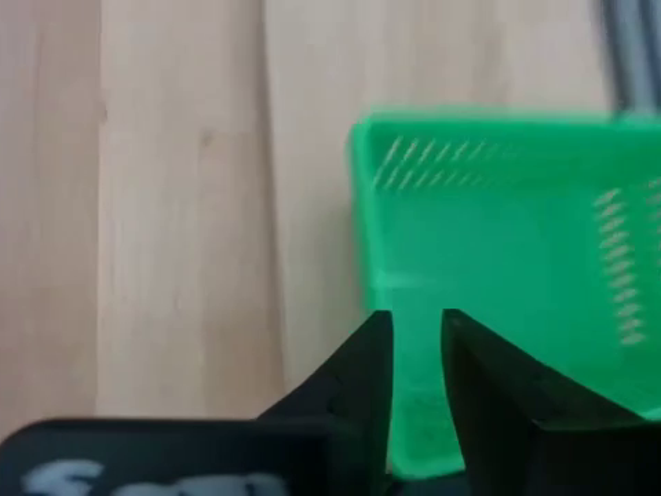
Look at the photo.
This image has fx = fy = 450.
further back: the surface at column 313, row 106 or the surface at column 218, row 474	The surface at column 313, row 106
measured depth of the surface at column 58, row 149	21.8 centimetres
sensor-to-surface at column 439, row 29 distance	21.7 centimetres
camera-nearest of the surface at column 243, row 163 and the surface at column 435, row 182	The surface at column 435, row 182
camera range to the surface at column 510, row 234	20.5 centimetres
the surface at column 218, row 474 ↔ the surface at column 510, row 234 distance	19.5 centimetres
